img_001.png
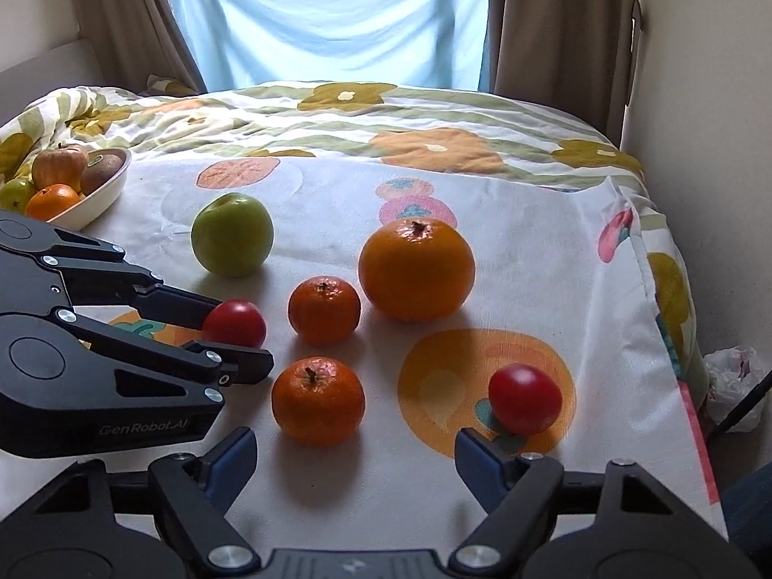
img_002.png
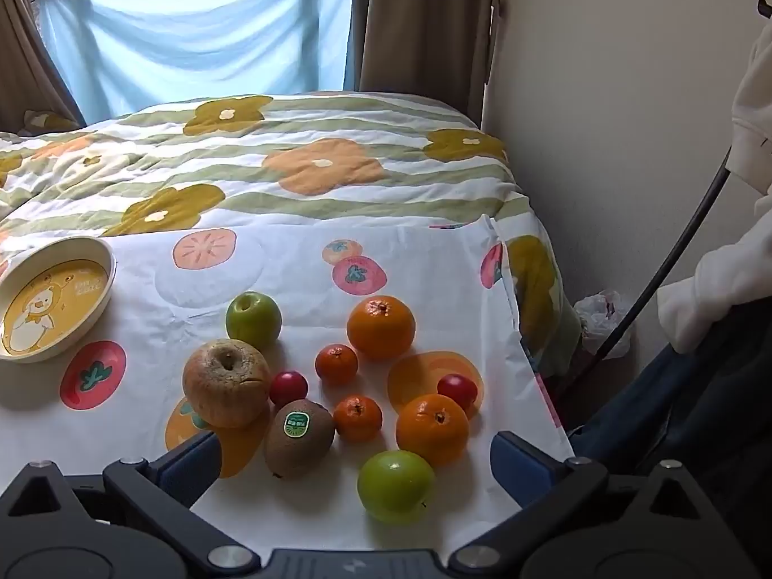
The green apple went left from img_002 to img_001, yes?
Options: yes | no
yes
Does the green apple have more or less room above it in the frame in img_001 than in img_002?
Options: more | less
less
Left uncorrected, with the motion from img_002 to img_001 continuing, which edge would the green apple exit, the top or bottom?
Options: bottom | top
top
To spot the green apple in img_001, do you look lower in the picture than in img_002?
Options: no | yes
no
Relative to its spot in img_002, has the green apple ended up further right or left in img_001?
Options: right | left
left
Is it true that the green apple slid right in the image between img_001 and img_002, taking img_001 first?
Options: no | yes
yes
